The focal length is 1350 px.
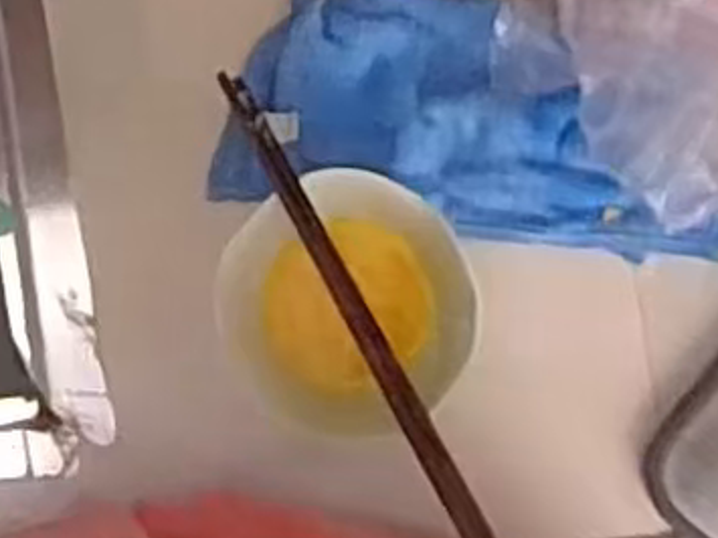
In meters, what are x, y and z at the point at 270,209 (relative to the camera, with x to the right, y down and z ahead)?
(-0.041, -0.028, 0.627)

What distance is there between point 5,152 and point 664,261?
0.34 metres

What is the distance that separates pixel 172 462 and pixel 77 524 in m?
0.15

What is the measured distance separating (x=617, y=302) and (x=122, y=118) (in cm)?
26.6

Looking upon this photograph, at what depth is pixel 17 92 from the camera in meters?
0.69

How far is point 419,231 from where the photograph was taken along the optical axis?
0.63 m

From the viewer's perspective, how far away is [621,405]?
0.67 metres

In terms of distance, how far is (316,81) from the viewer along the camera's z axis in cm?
66.6

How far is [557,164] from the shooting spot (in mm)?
667

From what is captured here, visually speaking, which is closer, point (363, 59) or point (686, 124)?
point (686, 124)

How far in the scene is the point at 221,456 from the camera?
68.3cm

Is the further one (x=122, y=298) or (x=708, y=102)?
(x=122, y=298)

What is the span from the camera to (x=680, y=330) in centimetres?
68.0

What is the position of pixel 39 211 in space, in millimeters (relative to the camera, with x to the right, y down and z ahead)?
(-167, -30, 691)

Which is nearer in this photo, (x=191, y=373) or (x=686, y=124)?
(x=686, y=124)

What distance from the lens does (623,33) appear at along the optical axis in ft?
1.85

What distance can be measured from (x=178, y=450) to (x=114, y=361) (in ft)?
0.18

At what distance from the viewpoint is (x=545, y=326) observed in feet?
2.12

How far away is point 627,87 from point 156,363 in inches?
10.73

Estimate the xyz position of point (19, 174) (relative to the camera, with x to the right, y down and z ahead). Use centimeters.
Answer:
(-17.7, -4.9, 68.9)

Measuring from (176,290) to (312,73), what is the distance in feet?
0.43
